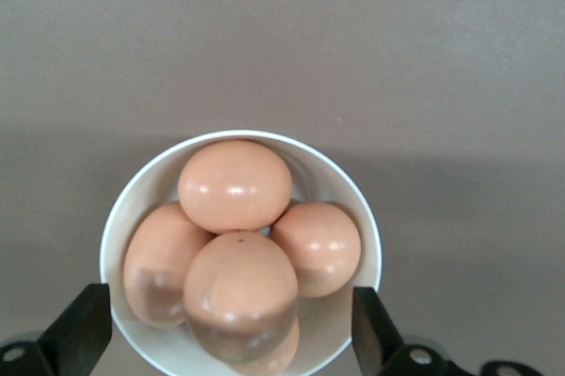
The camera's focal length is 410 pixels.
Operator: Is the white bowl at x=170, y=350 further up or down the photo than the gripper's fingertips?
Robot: Down
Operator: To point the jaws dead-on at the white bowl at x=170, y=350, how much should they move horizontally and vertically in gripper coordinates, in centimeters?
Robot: left 3.0 and down 3.5
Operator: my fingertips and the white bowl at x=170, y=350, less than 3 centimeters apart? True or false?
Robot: False
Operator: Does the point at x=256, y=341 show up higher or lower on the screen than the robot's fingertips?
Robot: Lower
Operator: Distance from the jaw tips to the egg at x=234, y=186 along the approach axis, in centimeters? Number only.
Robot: 0.8
